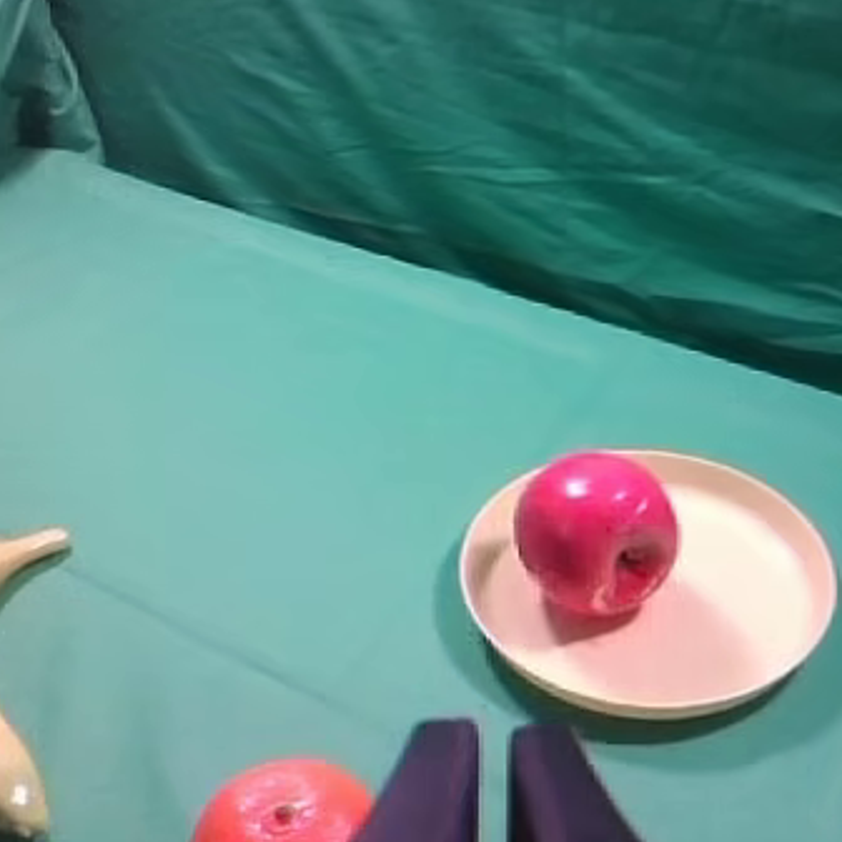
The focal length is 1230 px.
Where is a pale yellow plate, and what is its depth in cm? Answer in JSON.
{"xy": [760, 597], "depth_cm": 62.8}
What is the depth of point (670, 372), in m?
0.794
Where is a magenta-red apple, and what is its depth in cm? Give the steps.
Location: (600, 535)
Edges: (553, 461), (642, 603)
Size in the image = sqrt((642 - 553)^2 + (603 - 461)^2) = 168 px
Actual size: about 8.2 cm
Depth = focal length * actual size / size in the image = 1230 * 8.2 / 168 = 60.0 cm
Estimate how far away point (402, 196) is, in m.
0.927
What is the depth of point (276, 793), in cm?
47.5
